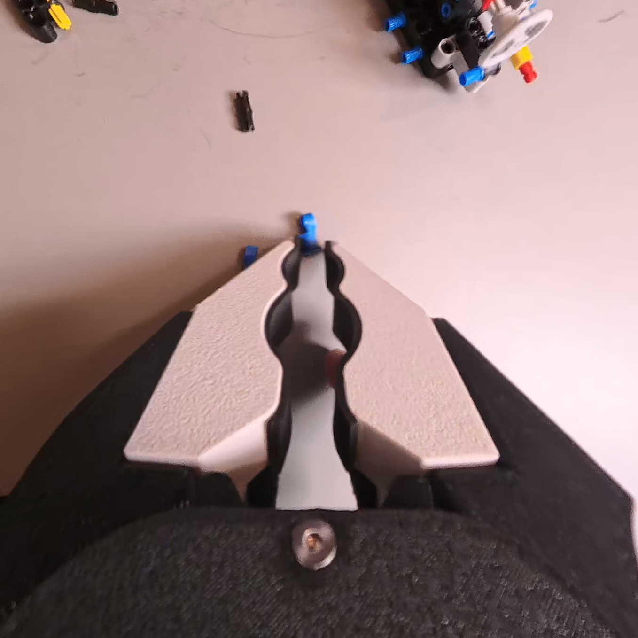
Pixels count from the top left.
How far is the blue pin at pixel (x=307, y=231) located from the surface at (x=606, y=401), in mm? ~152 millimeters
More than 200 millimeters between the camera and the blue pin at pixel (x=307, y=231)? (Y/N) N
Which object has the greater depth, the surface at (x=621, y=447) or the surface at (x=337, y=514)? the surface at (x=621, y=447)
